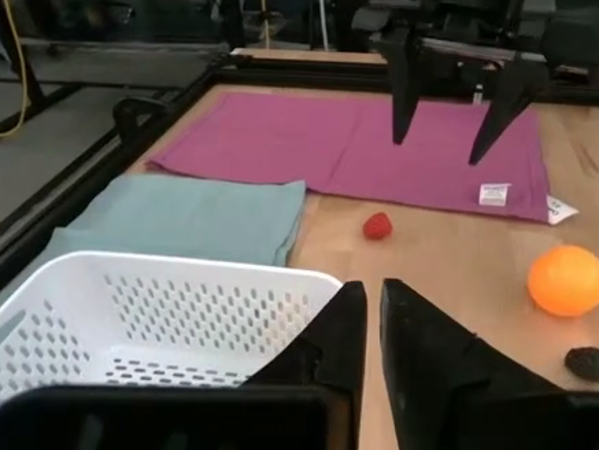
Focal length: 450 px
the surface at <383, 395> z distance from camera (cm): 29
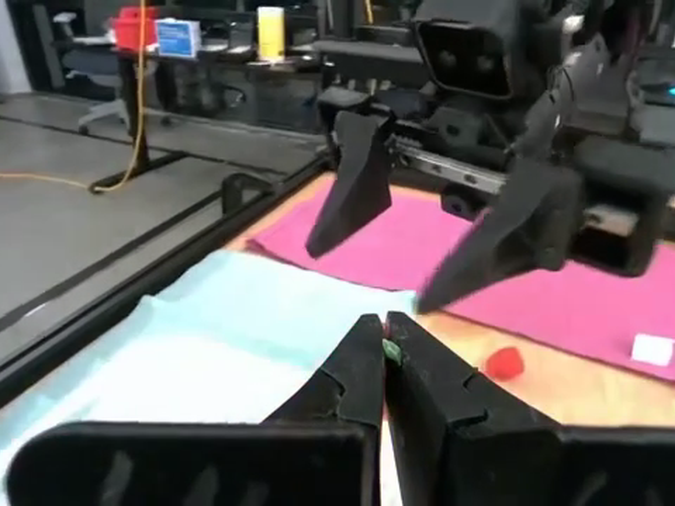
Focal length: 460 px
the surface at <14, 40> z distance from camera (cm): 399
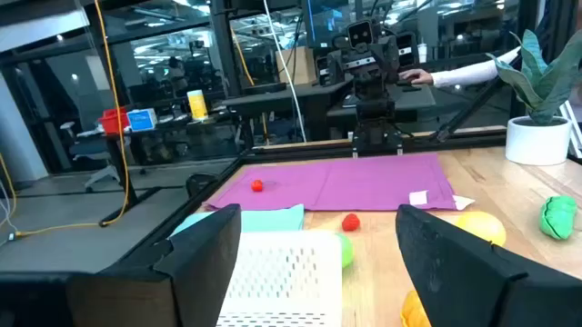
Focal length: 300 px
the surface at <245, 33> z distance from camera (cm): 279
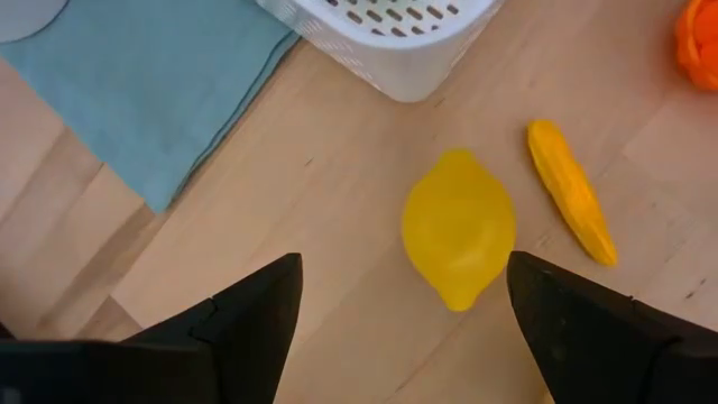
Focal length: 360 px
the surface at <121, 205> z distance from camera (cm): 18
